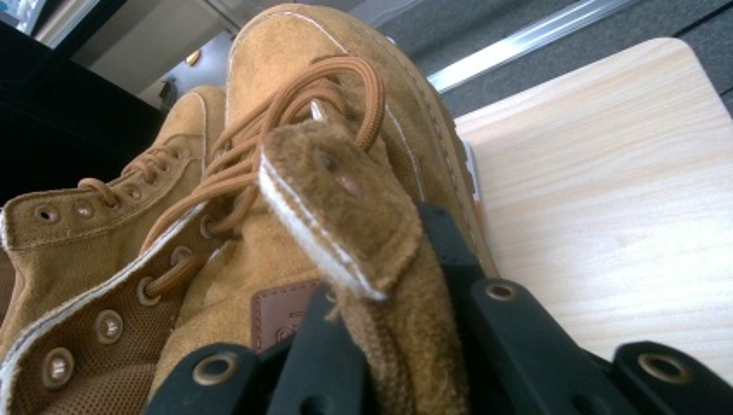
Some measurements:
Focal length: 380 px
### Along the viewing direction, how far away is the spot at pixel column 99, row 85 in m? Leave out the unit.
1.36

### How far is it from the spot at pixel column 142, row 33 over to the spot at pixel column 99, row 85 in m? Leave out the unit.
0.44

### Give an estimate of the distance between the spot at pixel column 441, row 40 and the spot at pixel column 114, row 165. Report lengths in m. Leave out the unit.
1.24

